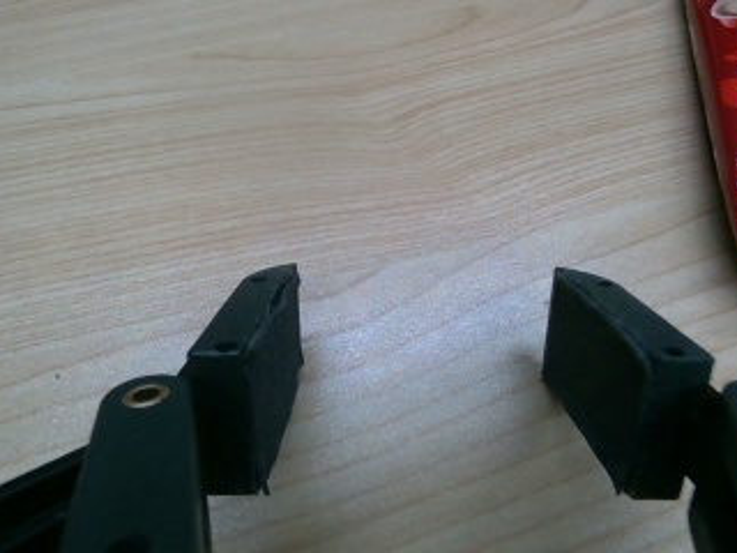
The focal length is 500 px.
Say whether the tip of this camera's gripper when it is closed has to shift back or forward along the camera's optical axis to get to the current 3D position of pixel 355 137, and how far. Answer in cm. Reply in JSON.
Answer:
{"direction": "forward", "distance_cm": 3.0}

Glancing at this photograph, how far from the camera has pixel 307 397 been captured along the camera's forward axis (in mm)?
106

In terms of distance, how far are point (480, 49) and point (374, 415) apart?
0.412 ft

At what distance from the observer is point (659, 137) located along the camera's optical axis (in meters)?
0.144

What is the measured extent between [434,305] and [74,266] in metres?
0.087

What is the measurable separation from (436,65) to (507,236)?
68 mm

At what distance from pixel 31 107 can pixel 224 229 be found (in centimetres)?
7.8

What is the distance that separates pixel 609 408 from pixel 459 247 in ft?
0.202

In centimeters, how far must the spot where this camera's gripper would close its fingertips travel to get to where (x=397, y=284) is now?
0.9

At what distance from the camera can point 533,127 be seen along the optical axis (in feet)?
0.479

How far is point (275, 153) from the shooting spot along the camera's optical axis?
14.0 centimetres

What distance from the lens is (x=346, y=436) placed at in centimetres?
10.1

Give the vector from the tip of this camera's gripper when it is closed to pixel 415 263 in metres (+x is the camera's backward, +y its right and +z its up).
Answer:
(-0.009, 0.000, 0.011)

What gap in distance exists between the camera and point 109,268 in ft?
0.399

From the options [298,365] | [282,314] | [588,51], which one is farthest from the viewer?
[588,51]

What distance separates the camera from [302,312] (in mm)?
116

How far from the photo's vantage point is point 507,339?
0.368 feet

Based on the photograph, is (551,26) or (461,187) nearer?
(461,187)

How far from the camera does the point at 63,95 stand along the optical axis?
152 millimetres

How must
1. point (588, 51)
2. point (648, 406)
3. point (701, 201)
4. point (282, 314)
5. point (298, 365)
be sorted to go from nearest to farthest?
point (648, 406) → point (282, 314) → point (298, 365) → point (701, 201) → point (588, 51)

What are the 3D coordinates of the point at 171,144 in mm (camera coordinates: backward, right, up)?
(-142, -56, 38)

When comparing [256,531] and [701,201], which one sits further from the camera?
[701,201]

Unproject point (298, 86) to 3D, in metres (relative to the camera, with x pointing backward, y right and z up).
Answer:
(-0.155, -0.022, 0.059)

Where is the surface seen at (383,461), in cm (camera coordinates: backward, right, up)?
(-9.9, 0.3, -3.7)

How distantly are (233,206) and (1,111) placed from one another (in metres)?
0.082

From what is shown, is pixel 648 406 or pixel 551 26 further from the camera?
pixel 551 26

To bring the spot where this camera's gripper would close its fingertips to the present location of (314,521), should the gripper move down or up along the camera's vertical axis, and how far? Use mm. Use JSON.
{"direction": "down", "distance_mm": 38}
